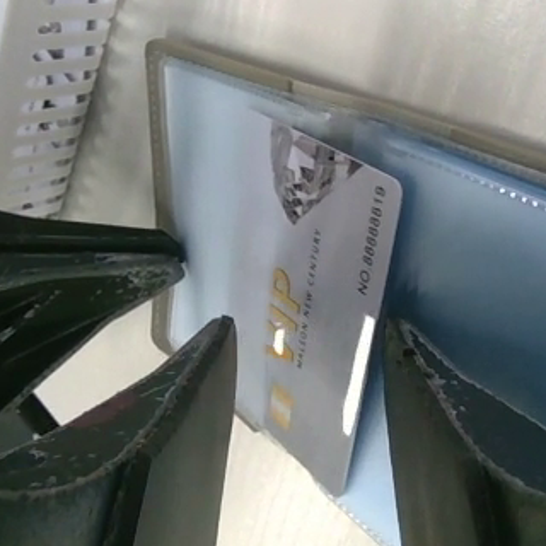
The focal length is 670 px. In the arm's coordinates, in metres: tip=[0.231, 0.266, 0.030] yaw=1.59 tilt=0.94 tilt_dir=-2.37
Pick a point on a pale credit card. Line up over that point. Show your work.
Pale credit card: at (314, 239)
Going straight down, the gripper lands at: (329, 324)
Gap right in the picture ≈ -0.005 m
Gap up in the picture ≈ 0.019 m
Picture right, in the arm's axes = (cos(yaw), sin(yaw)) = (cos(1.59), sin(1.59)) = (-0.019, 1.000)
Picture up, in the arm's axes = (-sin(yaw), cos(yaw)) = (-1.000, -0.019)
Move = gap right × picture right + gap up × picture up = -0.005 × (-0.019, 1.000) + 0.019 × (-1.000, -0.019) = (-0.019, -0.005) m
New position = tip + move = (0.231, 0.266) + (-0.019, -0.005) = (0.212, 0.261) m
Length of the move = √((-0.019)² + (-0.005)²) = 0.01965 m
Lined up already (within 0.02 m)? 0.01965 < 0.02, so yes
